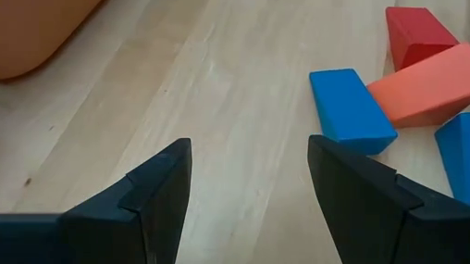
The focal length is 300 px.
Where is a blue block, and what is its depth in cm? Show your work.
Location: (355, 122)
Opposite edges: (318, 71), (374, 154)
Apparent span = √((374 − 318)² + (154 − 71)²) = 100 px
Physical span ≈ 6.0 cm
Distance from the camera = focal length × physical span / apparent span = 300 × 6.0 / 100 = 18.0 cm
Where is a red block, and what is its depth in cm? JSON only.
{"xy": [421, 38], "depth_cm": 18.2}
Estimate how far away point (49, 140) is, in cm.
19.6
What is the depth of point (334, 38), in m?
0.22
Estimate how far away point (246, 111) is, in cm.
19.4
